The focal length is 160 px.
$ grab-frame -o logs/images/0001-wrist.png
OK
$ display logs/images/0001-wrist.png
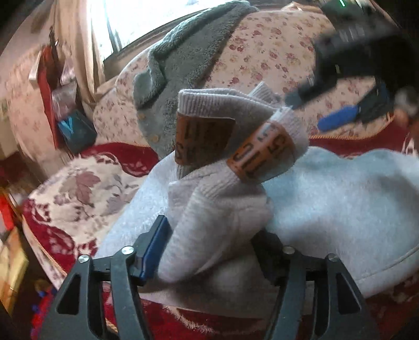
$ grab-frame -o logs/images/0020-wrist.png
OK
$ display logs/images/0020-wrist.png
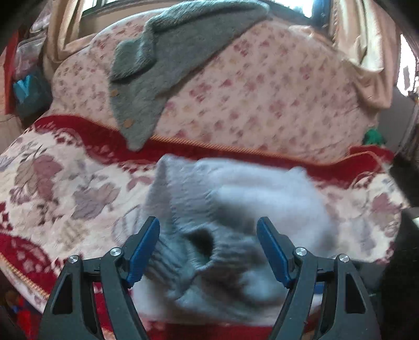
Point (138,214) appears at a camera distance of 27.9 centimeters.
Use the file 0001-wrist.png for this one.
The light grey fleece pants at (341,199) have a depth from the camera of 14.8 centimeters.
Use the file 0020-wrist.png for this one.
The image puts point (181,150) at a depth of 46.7 centimeters.
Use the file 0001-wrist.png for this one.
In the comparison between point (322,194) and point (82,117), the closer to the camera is point (322,194).
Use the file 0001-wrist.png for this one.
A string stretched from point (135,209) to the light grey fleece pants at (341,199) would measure 25.7 centimeters.
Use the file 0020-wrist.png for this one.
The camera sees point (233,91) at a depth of 45.2 centimeters.
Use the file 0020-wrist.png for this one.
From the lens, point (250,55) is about 41.1 centimeters away.
